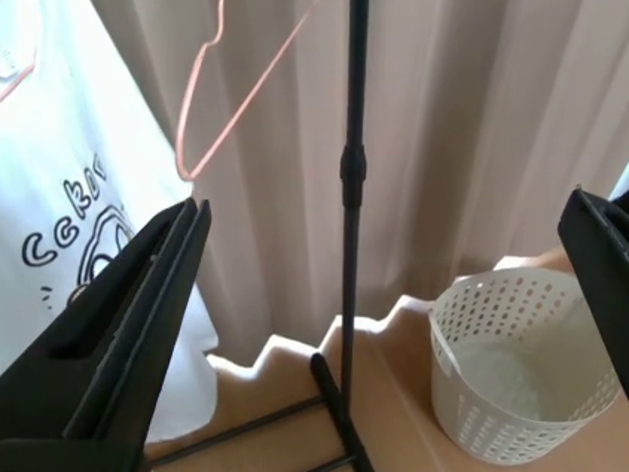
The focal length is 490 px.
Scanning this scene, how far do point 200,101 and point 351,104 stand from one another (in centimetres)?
30.6

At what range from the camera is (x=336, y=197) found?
3.355 feet

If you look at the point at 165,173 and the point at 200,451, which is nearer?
the point at 165,173

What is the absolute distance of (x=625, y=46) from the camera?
100.7 centimetres

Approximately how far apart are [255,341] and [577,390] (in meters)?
0.805

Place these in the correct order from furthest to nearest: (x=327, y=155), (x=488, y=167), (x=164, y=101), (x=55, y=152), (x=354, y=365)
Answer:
(x=354, y=365)
(x=488, y=167)
(x=327, y=155)
(x=164, y=101)
(x=55, y=152)

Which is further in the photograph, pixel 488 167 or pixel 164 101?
pixel 488 167

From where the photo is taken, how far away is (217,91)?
2.587ft

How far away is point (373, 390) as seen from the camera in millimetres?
1314

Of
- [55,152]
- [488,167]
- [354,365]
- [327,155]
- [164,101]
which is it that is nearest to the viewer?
[55,152]

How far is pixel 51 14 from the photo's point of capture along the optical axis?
532 millimetres

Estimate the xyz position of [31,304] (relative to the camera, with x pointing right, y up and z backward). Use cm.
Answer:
(-27.9, -6.8, -50.1)

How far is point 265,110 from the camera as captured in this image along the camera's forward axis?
830mm

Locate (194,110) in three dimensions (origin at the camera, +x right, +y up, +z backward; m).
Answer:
(-0.188, 0.197, -0.778)

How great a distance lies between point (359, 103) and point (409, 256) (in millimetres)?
772

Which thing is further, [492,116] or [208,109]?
[492,116]

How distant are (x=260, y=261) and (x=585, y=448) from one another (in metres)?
0.929

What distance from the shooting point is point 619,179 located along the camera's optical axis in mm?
1399

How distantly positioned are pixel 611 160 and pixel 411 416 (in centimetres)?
89.3

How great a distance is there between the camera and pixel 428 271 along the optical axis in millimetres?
1377

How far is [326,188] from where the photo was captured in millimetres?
981

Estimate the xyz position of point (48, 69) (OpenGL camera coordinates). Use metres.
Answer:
(-0.276, 0.173, -0.522)

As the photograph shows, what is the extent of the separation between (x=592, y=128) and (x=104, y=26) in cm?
109.9
